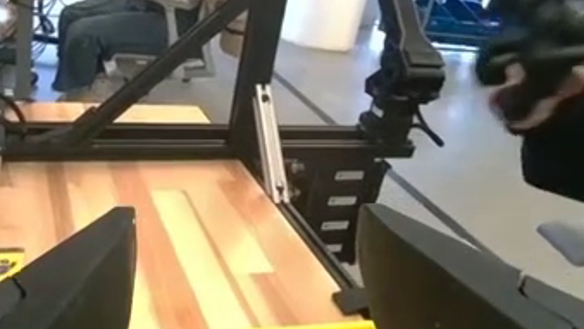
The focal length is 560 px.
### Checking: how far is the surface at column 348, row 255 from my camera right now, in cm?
roughly 90.1 cm

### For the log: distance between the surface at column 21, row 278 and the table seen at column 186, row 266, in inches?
roughly 18.1 in

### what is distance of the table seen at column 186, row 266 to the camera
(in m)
roughly 0.519 m

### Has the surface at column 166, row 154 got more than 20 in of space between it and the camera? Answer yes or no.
yes

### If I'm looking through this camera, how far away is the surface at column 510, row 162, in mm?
roughly 3516 mm

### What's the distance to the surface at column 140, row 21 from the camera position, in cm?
roughly 223.9 cm

